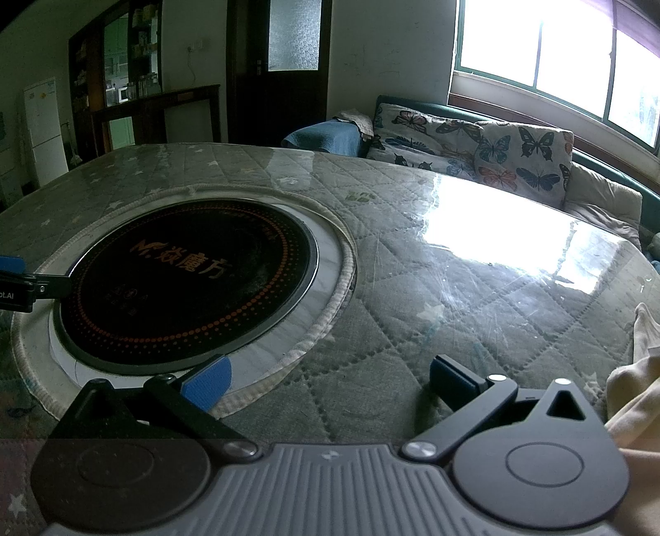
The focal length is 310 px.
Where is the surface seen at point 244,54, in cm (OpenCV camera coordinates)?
(-71.1, -184.4, 187.0)

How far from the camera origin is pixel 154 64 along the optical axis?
7.399 feet

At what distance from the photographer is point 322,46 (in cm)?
156.7

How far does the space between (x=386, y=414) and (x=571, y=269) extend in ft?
0.863

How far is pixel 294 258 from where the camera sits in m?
0.239

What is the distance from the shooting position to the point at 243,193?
33.4 cm

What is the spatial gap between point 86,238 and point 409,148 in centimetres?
152.6

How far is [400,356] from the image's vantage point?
161 millimetres

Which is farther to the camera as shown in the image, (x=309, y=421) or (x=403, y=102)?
(x=403, y=102)

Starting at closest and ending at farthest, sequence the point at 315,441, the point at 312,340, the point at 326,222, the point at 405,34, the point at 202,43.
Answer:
1. the point at 315,441
2. the point at 312,340
3. the point at 326,222
4. the point at 405,34
5. the point at 202,43

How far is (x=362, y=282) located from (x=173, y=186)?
0.303 meters

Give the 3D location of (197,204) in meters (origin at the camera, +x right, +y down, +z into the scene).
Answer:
(-0.152, -0.090, 0.312)

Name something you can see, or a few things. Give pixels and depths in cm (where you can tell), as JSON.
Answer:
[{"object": "quilted table cover", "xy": [433, 313], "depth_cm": 19.0}, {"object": "built-in black cooktop", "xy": [190, 280], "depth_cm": 21.0}, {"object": "cream garment", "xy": [631, 396]}]

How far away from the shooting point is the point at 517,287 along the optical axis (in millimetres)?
217

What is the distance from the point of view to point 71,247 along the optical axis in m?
0.243

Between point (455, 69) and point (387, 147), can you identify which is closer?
point (387, 147)

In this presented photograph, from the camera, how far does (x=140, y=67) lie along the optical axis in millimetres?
2177

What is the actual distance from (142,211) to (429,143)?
1.516 meters
